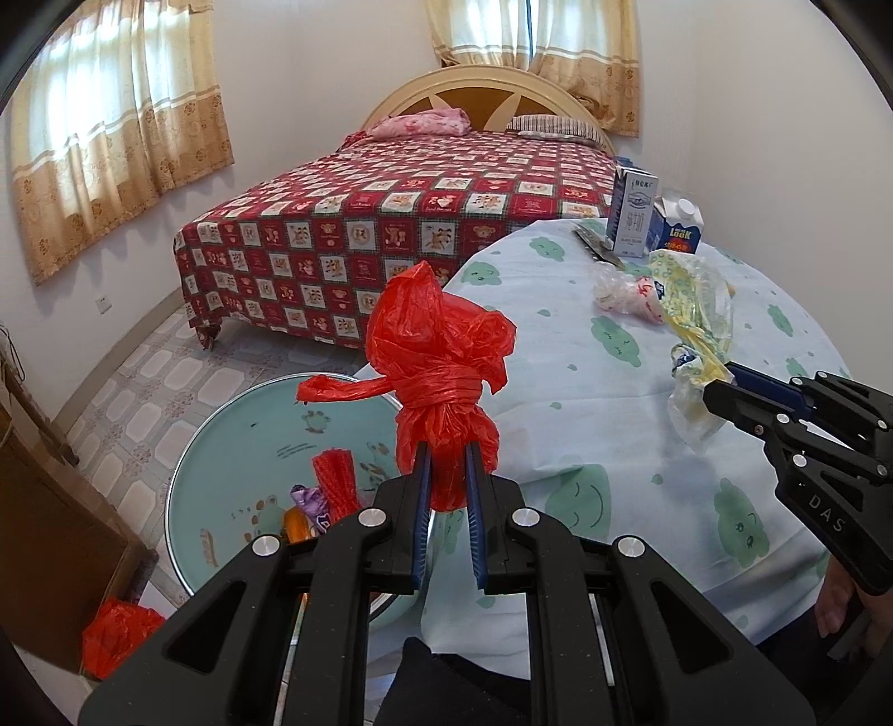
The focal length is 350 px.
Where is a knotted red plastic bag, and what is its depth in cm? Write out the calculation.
Location: (432, 344)
Edges: (367, 331), (498, 435)
Apparent size = √((498 - 367)² + (435 - 331)²) = 167 px
Actual size ≈ 6.5 cm
Distance from the camera = focal length · actual size / apparent size = 350 · 6.5 / 167 = 13.6 cm
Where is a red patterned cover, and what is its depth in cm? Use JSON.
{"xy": [299, 256], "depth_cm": 85.0}
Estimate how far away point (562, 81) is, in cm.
171.0
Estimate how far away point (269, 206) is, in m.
0.815
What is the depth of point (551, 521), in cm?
7.4
